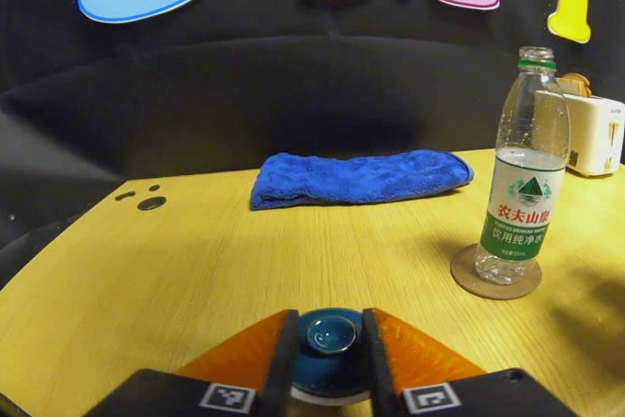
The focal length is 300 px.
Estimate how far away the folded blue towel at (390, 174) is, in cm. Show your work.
Physical size ≈ 33.9 cm
Edges: (254, 182), (472, 170)
Size in the image = √((472 − 254)² + (182 − 170)²) = 218 px
Depth = focal length × physical size ÷ size in the image = 300 × 33.9 ÷ 218 = 46.7 cm
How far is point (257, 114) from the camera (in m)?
0.507
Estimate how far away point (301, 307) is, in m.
0.233
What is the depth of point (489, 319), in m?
0.189
